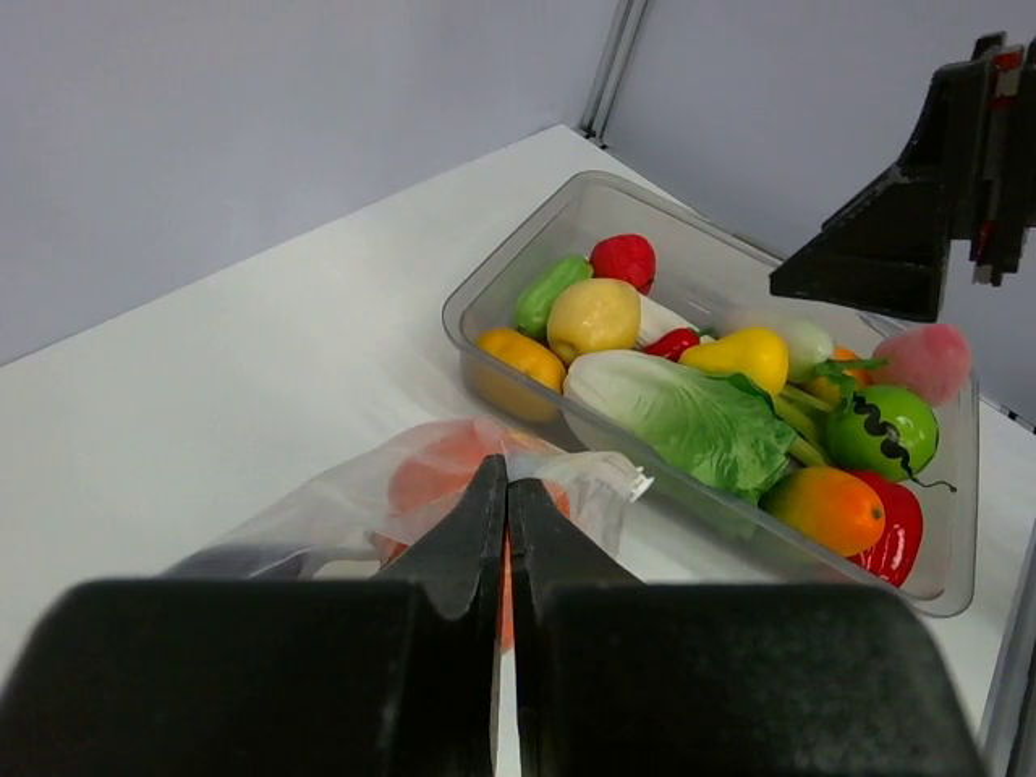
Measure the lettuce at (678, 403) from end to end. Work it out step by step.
True span ≈ 15.8 cm
Endpoints: (591, 353), (785, 465)
Apparent span = √((785 − 591)² + (465 − 353)²) = 224 px
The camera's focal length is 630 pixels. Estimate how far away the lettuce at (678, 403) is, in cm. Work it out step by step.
Distance from the camera = focal length × true span / apparent span = 630 × 15.8 / 224 = 44.4 cm
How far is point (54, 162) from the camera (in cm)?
40.6
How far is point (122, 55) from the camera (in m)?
0.397
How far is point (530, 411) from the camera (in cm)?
50.0
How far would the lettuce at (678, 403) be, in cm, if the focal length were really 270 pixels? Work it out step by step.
Distance from the camera = focal length × true span / apparent span = 270 × 15.8 / 224 = 19.0 cm
